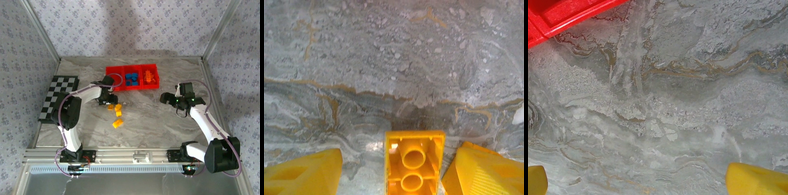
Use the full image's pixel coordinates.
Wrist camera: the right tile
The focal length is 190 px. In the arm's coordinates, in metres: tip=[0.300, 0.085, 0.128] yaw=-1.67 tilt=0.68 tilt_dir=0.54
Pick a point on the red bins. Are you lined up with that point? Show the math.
Red bins: pixel (575, 7)
Spot straight below the gripper: (684, 144)
Offset right in the image ≈ -0.104 m
Offset up in the image ≈ 0.152 m
Image right, in the arm's axes = (cos(yaw), sin(yaw)) = (cos(-1.67), sin(-1.67)) = (-0.099, -0.995)
Image up, in the arm's axes = (-sin(yaw), cos(yaw)) = (0.995, -0.099)
Move = offset right × image right + offset up × image up = -0.104 × (-0.099, -0.995) + 0.152 × (0.995, -0.099) = (0.162, 0.088) m
New position = tip + move = (0.300, 0.085) + (0.162, 0.088) = (0.462, 0.173) m
Length of the move = √(0.162² + 0.088²) = 0.184 m
Lined up (within 0.02 m)? 0.184 ≥ 0.02, so no
